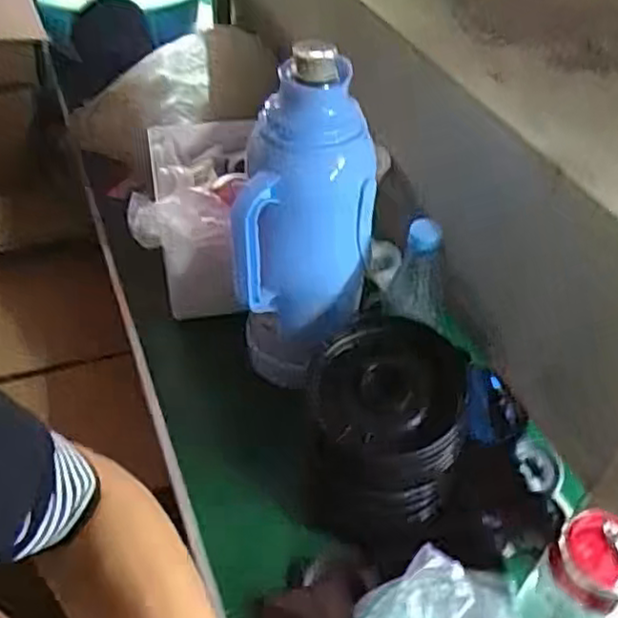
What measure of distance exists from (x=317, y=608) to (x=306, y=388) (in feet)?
0.766

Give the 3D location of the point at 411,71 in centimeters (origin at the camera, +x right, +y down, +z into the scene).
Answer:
(10.6, -24.5, 72.3)

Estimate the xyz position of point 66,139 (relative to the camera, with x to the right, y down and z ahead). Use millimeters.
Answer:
(-385, -269, 1124)

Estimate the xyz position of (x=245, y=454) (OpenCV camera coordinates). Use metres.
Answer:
(-0.073, 0.167, 0.808)

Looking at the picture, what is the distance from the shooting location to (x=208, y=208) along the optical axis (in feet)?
2.508

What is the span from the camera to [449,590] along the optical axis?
51.3cm

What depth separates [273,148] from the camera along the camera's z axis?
0.629m

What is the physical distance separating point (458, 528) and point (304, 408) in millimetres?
213

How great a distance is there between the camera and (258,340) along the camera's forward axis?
2.601 feet

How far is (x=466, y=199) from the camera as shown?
36.88 inches

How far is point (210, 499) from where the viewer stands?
790 mm

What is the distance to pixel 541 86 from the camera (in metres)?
0.758

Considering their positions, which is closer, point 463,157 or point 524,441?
point 524,441

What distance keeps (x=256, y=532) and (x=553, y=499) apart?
0.308 meters

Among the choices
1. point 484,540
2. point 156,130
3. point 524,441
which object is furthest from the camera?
point 156,130

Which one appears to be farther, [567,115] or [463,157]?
[463,157]

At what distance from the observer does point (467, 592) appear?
1.700 feet

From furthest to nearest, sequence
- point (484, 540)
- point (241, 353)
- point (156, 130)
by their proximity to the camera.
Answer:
1. point (156, 130)
2. point (241, 353)
3. point (484, 540)

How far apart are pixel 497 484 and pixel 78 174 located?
0.762 m

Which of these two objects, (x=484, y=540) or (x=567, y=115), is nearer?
(x=484, y=540)

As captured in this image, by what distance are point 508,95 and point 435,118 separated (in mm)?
88

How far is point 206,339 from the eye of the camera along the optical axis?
2.840 feet

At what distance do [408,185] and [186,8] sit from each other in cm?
64.6
